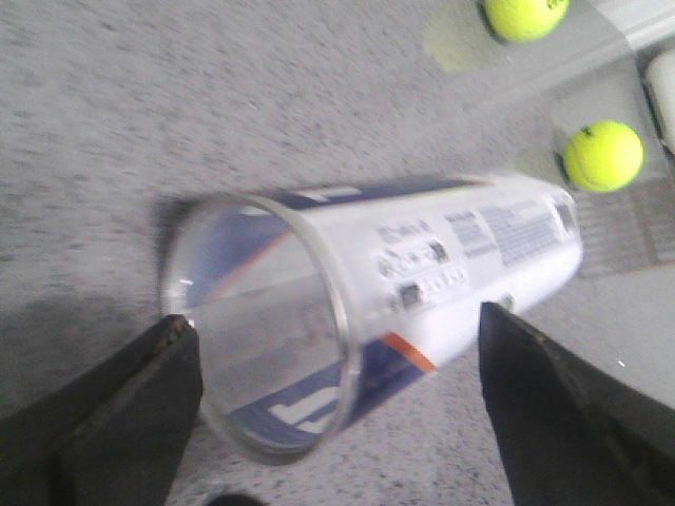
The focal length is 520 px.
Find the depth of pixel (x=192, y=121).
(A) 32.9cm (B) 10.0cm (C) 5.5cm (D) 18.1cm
D

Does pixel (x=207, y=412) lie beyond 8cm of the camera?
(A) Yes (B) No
A

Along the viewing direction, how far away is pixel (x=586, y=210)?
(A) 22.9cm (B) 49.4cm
B

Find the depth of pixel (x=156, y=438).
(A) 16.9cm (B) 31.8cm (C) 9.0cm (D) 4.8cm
C

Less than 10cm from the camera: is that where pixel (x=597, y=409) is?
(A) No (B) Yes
B

